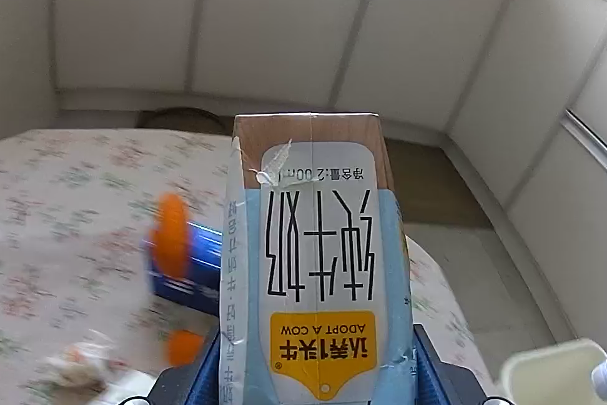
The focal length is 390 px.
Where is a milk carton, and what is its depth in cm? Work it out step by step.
Position in the image: (319, 331)
Opposite edges: (220, 316), (410, 314)
Span in pixels = sqrt((410 - 220)^2 + (316 - 314)^2) = 190 px
Real span: about 5.1 cm
Distance = focal length * real span / span in pixels = 390 * 5.1 / 190 = 10.5 cm
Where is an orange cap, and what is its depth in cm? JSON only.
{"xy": [185, 262], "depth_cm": 27.1}
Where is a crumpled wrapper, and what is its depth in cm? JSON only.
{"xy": [78, 363], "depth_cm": 23.2}
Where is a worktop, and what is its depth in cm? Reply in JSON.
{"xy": [26, 231], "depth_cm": 31.0}
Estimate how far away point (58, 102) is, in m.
0.859
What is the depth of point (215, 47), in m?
0.858
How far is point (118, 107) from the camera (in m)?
0.931
